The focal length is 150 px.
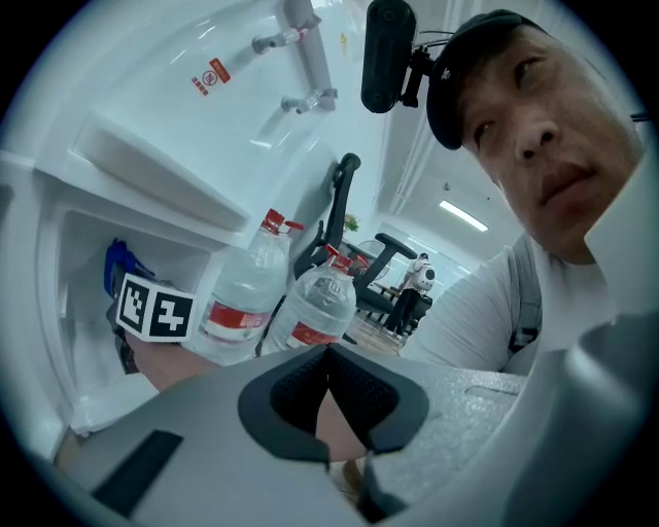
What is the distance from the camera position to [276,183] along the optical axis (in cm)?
26.0

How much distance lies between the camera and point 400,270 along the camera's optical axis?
385.1 centimetres

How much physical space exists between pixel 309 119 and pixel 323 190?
0.79 m

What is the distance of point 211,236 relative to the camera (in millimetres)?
183

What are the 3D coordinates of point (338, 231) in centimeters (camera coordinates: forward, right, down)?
(78.9, 4.3, -16.5)

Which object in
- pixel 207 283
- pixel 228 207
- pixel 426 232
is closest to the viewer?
pixel 228 207

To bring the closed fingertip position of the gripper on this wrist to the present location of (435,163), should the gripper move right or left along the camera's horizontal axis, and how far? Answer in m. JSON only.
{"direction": "right", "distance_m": 1.800}

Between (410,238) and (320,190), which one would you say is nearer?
(320,190)

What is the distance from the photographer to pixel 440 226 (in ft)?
11.65

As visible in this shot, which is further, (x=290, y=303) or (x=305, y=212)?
(x=305, y=212)

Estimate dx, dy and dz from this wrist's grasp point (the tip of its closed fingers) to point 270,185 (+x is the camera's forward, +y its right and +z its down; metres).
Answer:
(0.142, -0.115, -0.192)

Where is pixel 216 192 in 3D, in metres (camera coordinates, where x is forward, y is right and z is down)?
(0.134, -0.118, -0.073)

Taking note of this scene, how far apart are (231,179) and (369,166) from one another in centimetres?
186.4

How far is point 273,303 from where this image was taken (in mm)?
431

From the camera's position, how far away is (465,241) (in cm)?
339.0

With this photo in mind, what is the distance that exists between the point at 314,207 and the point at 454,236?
429.2 cm

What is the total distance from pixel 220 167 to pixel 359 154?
1434 millimetres

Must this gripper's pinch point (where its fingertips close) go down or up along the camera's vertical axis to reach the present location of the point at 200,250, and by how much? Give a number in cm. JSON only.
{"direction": "up", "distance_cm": 7.5}

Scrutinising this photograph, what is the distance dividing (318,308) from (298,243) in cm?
62.9

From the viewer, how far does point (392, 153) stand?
229.0 cm

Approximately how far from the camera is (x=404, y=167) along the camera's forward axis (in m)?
2.46

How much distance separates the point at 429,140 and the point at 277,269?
8.813ft

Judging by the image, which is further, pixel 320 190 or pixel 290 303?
pixel 320 190

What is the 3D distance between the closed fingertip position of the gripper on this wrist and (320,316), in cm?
39.2

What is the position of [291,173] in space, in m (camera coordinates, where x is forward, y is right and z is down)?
(0.272, -0.073, -0.173)

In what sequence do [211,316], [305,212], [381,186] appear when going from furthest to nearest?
[381,186], [305,212], [211,316]

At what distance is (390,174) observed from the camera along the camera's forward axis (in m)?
2.80
